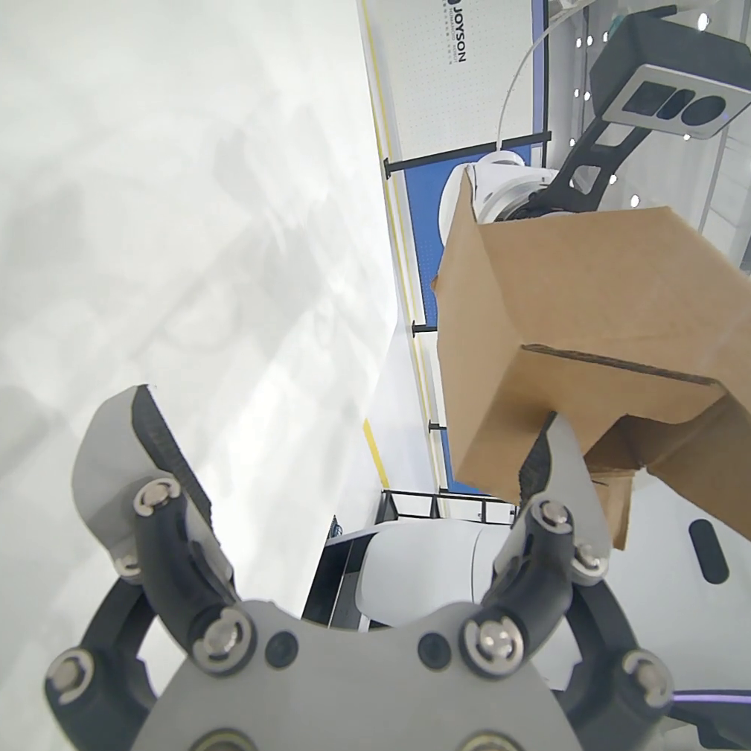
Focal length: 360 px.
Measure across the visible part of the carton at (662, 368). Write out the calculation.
Actual size ≈ 13.0 cm
Edge pixels: (616, 545), (698, 233)
Apparent size = sqrt((698 - 616)^2 + (545 - 233)^2) = 323 px
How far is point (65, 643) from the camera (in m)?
0.138
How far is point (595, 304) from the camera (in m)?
0.113
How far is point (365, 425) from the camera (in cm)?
232.7
